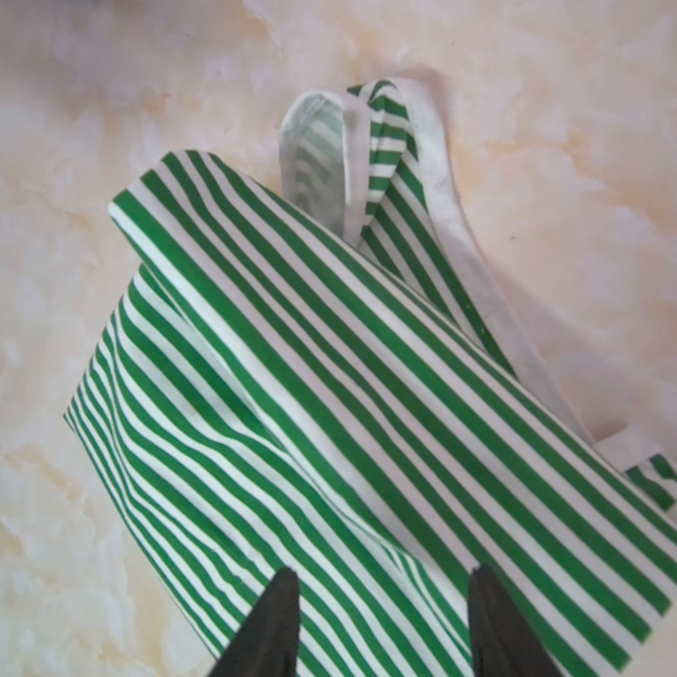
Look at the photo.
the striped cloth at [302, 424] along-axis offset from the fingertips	35 mm
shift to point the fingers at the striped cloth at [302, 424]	Left 21 mm; up 16 mm
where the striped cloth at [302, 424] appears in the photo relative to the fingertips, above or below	Above
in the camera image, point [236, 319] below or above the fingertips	Above
